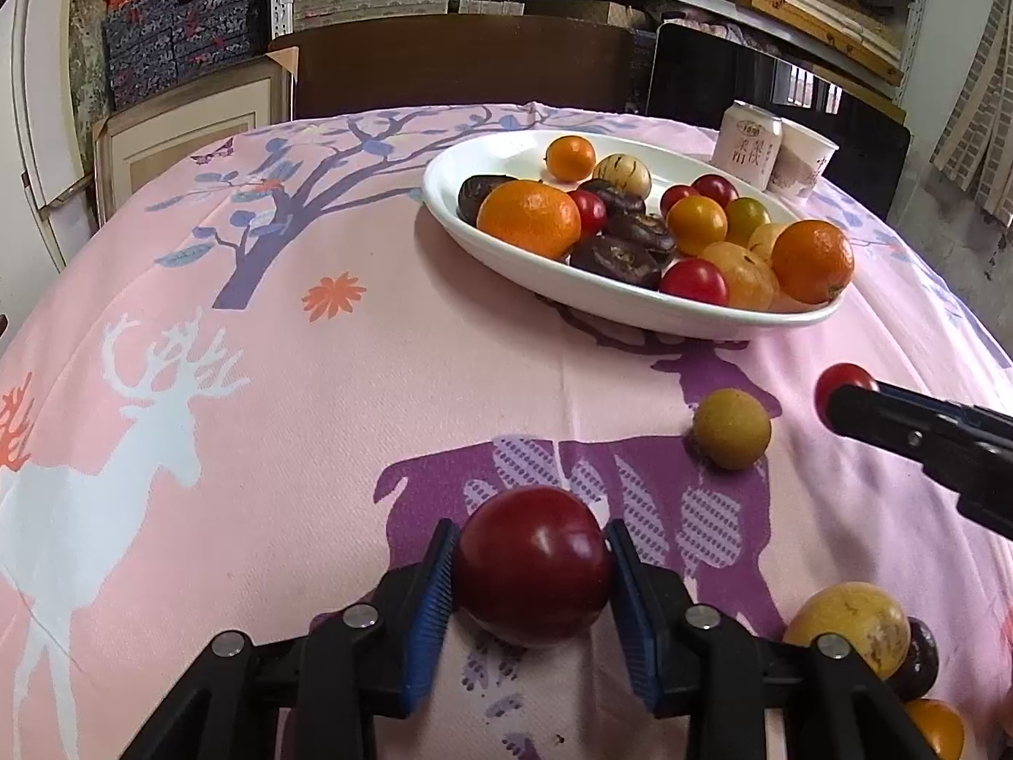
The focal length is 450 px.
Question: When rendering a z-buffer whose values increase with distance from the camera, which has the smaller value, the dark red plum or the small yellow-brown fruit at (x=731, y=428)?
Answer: the dark red plum

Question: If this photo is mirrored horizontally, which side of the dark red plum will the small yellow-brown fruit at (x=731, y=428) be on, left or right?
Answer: left

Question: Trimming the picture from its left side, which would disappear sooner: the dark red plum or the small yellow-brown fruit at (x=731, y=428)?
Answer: the dark red plum

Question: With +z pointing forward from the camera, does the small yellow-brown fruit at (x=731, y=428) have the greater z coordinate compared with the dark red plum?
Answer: yes

